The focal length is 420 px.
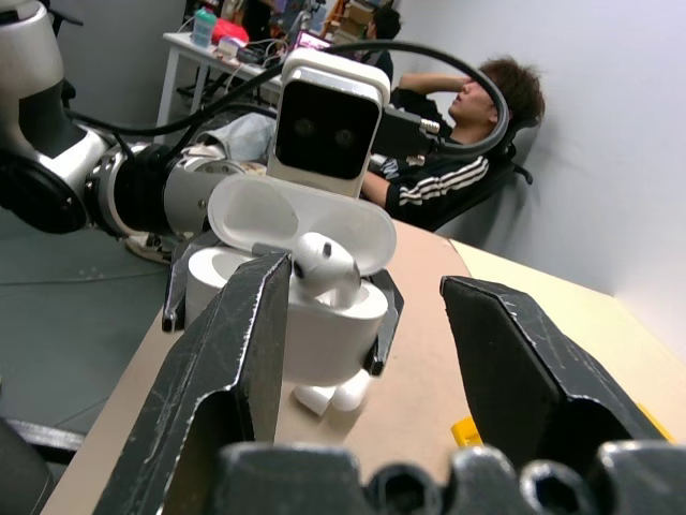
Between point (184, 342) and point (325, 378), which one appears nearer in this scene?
point (184, 342)

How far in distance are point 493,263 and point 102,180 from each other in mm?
641

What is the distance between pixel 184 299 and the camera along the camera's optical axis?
12.8 centimetres

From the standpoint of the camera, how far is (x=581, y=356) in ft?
0.205

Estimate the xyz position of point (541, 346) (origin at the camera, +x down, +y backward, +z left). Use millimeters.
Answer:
(14, -64, -31)

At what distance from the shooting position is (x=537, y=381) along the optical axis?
6.2 cm

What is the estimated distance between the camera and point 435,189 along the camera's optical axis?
122.1 centimetres

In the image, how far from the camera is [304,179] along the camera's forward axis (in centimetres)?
18.0

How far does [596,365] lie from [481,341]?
0.021 metres

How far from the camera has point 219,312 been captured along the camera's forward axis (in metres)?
0.067

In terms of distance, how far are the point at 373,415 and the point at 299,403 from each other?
0.060 meters

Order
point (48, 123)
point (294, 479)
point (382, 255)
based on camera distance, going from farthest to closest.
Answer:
point (48, 123), point (382, 255), point (294, 479)

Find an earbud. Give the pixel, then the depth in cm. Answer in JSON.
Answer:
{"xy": [327, 266], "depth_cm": 11.9}

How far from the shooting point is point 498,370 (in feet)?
0.239

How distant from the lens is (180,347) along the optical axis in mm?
64

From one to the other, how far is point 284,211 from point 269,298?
0.273ft

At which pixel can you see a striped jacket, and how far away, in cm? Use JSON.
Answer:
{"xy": [437, 191], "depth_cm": 122.5}

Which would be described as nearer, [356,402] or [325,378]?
[325,378]

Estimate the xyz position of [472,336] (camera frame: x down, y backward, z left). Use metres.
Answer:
(0.016, -0.085, -0.027)
